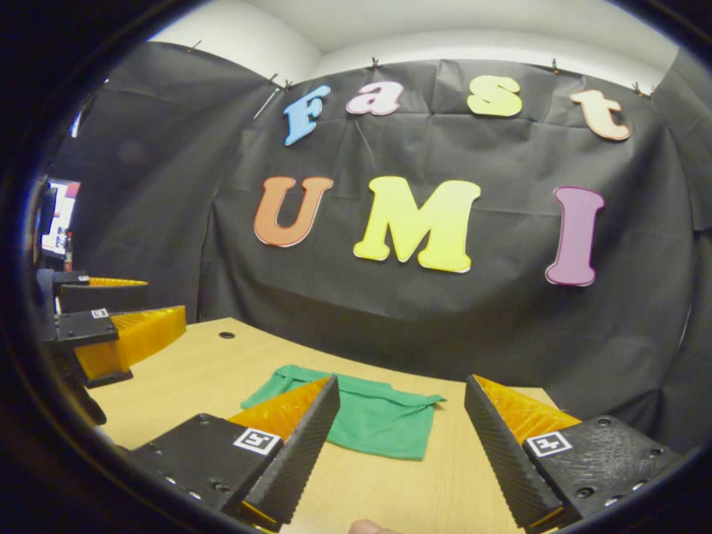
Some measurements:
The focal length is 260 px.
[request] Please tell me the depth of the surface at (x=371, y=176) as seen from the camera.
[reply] about 828 mm
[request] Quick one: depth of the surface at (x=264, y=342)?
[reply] about 789 mm
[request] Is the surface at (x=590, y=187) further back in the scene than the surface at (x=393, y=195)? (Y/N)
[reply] N
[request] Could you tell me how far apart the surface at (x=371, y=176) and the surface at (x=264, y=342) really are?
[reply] about 725 mm
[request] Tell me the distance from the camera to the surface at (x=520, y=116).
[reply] about 598 mm
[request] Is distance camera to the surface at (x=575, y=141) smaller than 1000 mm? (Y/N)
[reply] Y
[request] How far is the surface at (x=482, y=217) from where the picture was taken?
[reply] about 652 mm
